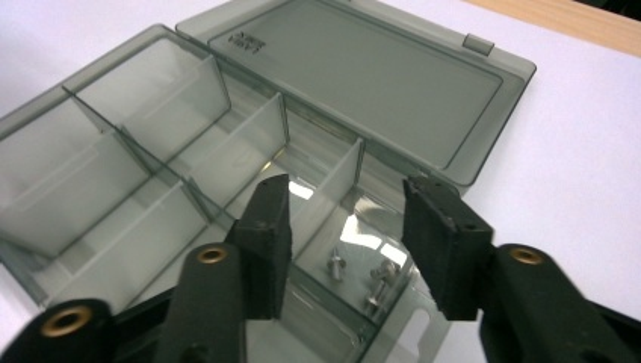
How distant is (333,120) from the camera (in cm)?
15.6

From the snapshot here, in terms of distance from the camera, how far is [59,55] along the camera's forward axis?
24.4cm

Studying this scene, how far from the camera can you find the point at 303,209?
0.433 ft

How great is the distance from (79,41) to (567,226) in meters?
0.352

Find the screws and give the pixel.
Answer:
[375, 298]

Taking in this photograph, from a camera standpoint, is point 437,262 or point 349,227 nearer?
point 437,262

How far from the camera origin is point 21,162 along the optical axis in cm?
16.9

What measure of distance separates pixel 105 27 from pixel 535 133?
32.6cm

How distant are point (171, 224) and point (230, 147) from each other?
0.044 m

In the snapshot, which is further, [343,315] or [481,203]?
[481,203]

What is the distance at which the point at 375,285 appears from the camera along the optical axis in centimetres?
15.4

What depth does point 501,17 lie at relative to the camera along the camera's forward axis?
26.3cm

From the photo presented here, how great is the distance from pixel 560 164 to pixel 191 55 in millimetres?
228

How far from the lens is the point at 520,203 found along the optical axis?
17.8cm

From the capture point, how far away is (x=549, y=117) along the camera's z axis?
20.8 cm

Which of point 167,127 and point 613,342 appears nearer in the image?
point 613,342

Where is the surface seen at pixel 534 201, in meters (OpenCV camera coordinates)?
(0.118, 0.011, 0.178)

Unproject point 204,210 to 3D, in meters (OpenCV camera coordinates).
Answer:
(-0.056, 0.014, 0.160)
